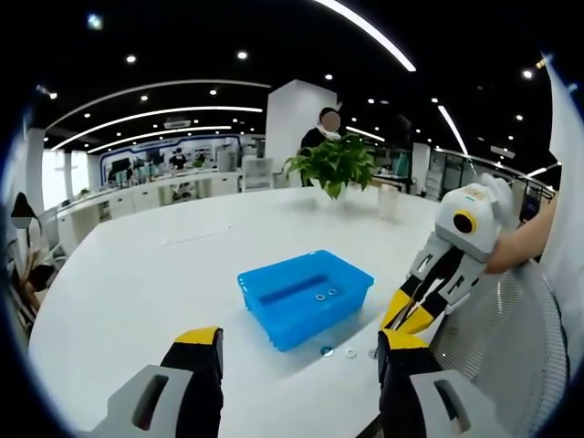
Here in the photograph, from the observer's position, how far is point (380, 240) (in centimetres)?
54.5

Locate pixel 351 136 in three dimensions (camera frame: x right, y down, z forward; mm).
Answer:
(201, -417, 695)

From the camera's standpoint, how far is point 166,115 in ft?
10.79

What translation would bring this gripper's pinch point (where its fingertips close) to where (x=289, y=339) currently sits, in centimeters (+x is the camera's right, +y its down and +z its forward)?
(-1.9, 6.0, 8.6)

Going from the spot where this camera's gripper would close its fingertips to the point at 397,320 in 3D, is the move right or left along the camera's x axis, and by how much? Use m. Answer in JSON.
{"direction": "right", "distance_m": 0.092}

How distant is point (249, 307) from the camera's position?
0.26 metres

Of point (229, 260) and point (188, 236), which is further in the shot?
point (188, 236)

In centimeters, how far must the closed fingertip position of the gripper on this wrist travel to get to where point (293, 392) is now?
11.4

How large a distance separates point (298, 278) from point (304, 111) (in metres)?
3.20

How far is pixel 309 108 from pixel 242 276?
10.919 ft

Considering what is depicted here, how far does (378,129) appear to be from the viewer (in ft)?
13.23

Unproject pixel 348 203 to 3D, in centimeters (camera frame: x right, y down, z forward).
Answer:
(23.5, -17.5, 96.9)

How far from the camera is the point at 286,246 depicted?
479mm

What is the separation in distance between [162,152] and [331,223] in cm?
534.7

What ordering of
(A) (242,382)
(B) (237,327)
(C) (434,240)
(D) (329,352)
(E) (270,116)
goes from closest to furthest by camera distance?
1. (A) (242,382)
2. (C) (434,240)
3. (D) (329,352)
4. (B) (237,327)
5. (E) (270,116)

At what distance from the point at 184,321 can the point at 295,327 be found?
6.80 inches

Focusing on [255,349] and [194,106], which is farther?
[194,106]

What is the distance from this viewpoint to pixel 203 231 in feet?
1.80

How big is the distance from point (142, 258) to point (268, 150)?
3465 mm

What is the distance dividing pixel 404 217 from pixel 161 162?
5.46 m

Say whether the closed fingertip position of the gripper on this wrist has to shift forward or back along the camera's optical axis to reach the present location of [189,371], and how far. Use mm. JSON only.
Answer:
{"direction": "back", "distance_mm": 60}

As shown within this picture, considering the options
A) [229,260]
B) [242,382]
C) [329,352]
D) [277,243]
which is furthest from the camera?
[277,243]

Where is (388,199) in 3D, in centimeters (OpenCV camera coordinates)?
(33.7, -15.2, 69.7)

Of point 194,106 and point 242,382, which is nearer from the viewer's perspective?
point 242,382

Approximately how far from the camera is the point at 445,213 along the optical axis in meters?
0.15

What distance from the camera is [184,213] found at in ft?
2.36

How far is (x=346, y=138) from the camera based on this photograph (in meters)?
0.71
